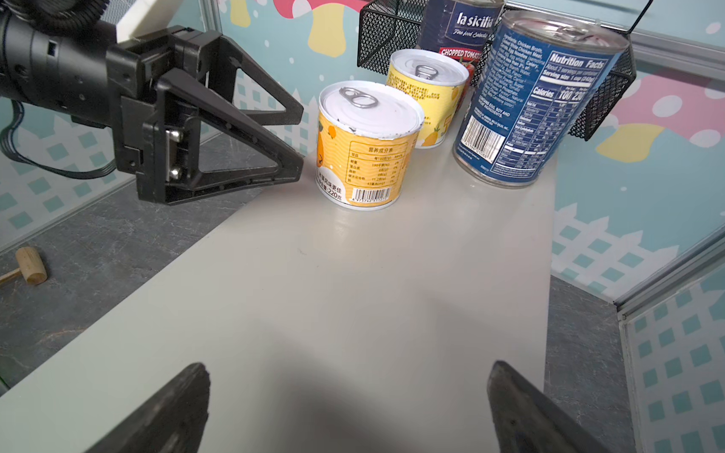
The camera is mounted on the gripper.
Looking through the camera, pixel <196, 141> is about 6.0 inches away.
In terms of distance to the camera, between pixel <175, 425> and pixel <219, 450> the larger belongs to pixel <219, 450>.
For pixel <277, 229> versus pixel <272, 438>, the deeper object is pixel <277, 229>.
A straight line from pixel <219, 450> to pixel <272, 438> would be 0.8 inches long.
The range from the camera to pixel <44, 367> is 4.8 inches.
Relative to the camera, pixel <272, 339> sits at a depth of 5.8 inches.
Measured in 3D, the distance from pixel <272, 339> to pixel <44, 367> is 3.9 inches.
